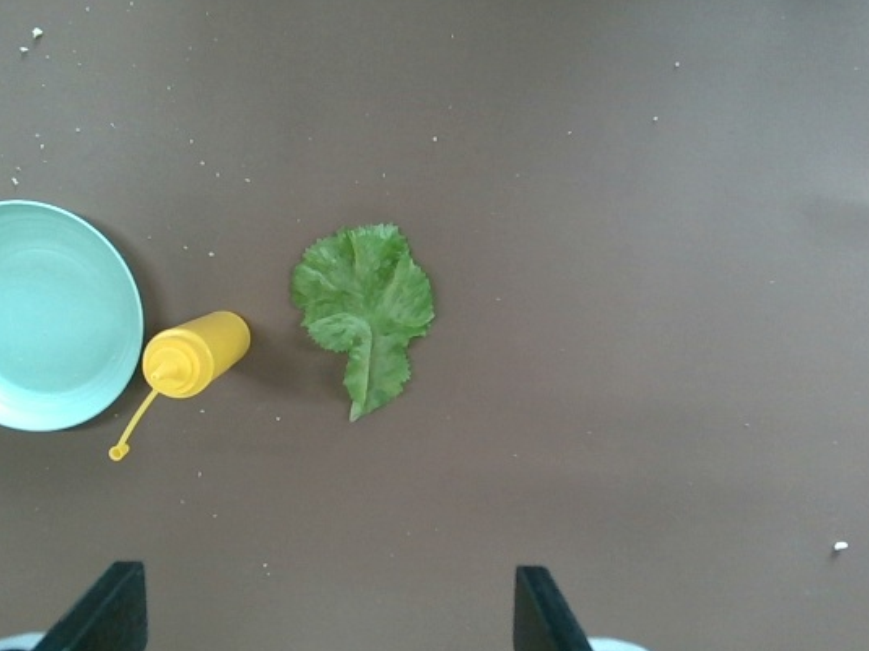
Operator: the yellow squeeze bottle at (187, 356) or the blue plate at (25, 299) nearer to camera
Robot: the yellow squeeze bottle
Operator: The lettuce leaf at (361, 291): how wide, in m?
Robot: 0.109 m
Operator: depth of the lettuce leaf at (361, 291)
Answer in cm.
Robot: 54.4 cm
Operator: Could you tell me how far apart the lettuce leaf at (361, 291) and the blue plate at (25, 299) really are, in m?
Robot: 0.297 m
